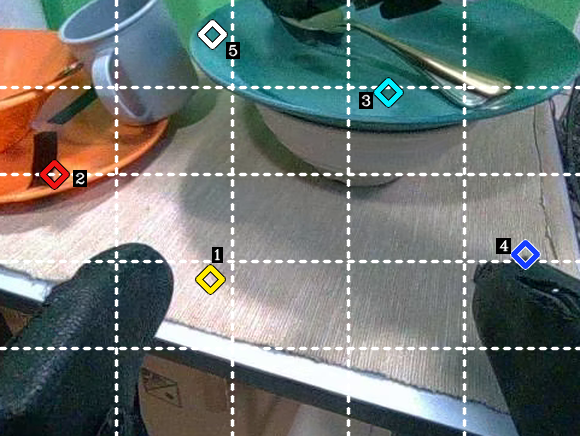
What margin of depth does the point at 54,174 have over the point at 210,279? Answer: The front-to-back separation from the point at 210,279 back to the point at 54,174 is 0.067 meters.
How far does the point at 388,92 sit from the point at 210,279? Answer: Straight-line distance, the point at 210,279 to the point at 388,92: 0.152 meters.
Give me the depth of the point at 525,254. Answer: Along the camera's viewing axis, the point at 525,254 is 0.262 meters out.
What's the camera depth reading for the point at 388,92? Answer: From the lens, the point at 388,92 is about 0.293 meters away.
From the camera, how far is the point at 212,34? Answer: The range from the camera to the point at 212,34 is 0.299 meters.
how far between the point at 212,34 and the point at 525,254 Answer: The vector from the point at 212,34 to the point at 525,254 has a length of 0.220 meters.
